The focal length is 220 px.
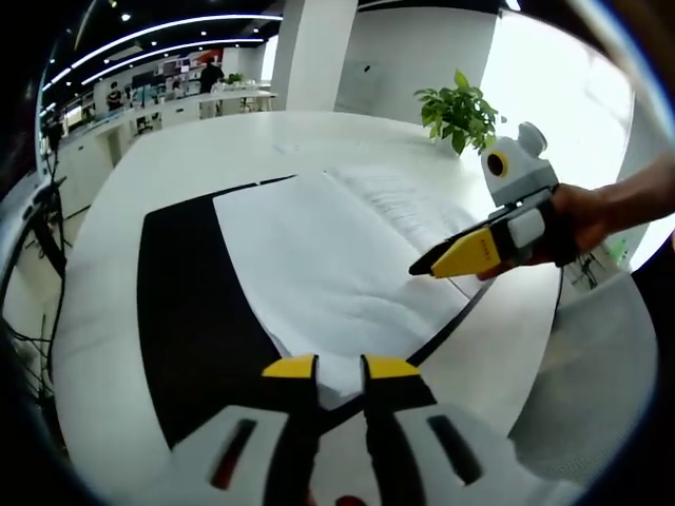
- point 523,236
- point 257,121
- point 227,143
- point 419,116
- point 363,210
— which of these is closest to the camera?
point 523,236

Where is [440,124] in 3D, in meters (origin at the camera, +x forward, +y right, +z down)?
(0.697, 0.390, -0.501)

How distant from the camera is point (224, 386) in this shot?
119 millimetres

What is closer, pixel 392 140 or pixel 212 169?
pixel 212 169

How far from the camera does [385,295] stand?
19.8cm

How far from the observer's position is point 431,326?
180 mm

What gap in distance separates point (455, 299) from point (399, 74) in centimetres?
316.6

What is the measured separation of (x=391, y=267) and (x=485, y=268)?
10.4cm

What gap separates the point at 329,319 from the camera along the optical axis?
0.173 meters

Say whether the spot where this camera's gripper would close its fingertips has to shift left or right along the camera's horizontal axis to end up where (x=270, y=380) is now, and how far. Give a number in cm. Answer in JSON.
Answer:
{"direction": "left", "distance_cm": 3.5}

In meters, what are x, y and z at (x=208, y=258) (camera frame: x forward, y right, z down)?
(0.196, -0.133, 0.005)

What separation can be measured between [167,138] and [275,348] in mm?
756

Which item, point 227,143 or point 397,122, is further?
point 397,122

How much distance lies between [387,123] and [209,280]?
1158mm

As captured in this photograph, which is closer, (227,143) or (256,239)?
(256,239)

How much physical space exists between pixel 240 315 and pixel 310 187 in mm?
217

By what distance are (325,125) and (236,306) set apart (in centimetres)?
71.5

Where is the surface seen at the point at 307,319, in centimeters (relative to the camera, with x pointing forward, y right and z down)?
(17.0, -2.6, 5.3)

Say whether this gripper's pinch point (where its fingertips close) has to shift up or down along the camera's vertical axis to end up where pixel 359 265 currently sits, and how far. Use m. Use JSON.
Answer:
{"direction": "up", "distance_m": 0.047}

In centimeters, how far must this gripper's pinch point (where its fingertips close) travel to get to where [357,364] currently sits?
4.2

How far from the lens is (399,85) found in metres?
2.240

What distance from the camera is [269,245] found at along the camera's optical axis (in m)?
0.223

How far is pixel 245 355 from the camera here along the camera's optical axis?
0.140 metres

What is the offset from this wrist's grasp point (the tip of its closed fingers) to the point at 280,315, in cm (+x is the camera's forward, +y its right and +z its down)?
(5.3, -5.2, -0.9)

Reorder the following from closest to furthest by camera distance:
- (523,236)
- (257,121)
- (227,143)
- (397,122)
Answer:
(523,236)
(227,143)
(257,121)
(397,122)

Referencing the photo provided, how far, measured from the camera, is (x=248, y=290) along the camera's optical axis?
18.0cm

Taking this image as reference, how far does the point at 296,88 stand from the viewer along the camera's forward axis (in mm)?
2114
